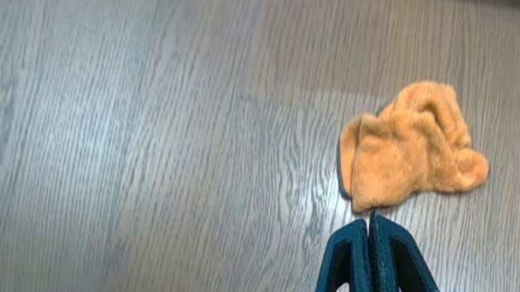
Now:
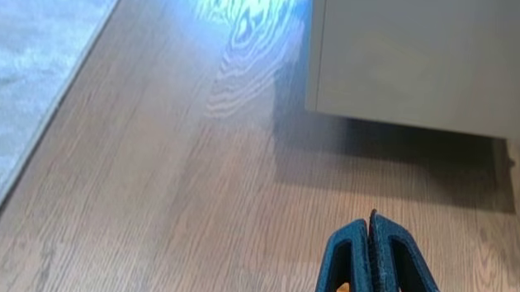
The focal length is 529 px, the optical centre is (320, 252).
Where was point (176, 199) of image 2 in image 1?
[159, 2]
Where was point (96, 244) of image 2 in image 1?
[65, 69]
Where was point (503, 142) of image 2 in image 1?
out of view
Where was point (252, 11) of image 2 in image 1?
out of view
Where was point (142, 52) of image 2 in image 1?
out of view
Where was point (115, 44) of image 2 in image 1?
out of view
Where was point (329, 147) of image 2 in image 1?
out of view
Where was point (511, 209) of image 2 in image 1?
out of view
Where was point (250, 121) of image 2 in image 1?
out of view
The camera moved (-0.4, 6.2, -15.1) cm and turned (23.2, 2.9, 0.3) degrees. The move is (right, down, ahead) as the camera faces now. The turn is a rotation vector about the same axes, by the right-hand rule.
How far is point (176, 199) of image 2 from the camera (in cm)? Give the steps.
Match in image 1: (159, 2)
Lens distortion: small
With the camera's turn undone = (159, 2) rotated by (-23.2, -2.9, -0.3) degrees = (145, 232)
Parallax in y = 232 - 199 = 33 px
Pixels from centre = 232 - 252 = -20 px
Depth = (focal length * move down - pixels from centre * move ahead) / parallax = (529 * 6.2 - (-20) * (-15.1)) / 33 = (3279.8 - 302) / 33 = 2977.8 / 33 = 90.2 cm
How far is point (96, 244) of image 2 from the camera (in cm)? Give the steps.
Match in image 1: (65, 69)
Lens distortion: small
With the camera's turn undone = (65, 69) rotated by (-23.2, -2.9, -0.3) degrees = (45, 290)
Parallax in x = 45 - 96 = -51 px
Pixels from centre = 45 - 320 = -275 px
Depth = (focal length * move right - pixels from centre * move ahead) / parallax = (529 * (-0.4) - (-275) * (-15.1)) / (-51) = (-211.6 - 4152.5) / (-51) = -4364.1 / (-51) = 85.6 cm
